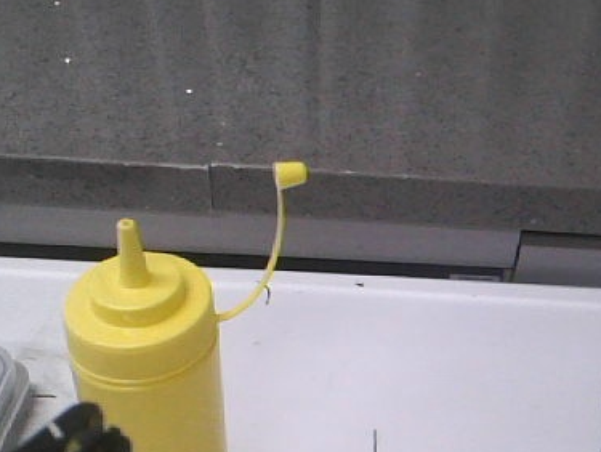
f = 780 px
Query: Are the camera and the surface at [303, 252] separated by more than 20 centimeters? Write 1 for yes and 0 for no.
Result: 1
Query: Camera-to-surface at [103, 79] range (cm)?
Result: The surface at [103, 79] sits about 65.7 centimeters away.
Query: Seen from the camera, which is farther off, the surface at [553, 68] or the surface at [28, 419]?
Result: The surface at [553, 68] is further.
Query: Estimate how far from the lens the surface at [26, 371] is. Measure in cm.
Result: It's 48.4 centimeters away.
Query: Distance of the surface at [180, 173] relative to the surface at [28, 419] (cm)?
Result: I get 18.4 centimeters.
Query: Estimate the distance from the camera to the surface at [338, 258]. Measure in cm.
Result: Its depth is about 58.9 centimeters.
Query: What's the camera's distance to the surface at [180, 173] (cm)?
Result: It's 55.1 centimeters away.
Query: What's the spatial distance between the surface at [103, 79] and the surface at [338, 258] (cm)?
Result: I get 24.7 centimeters.
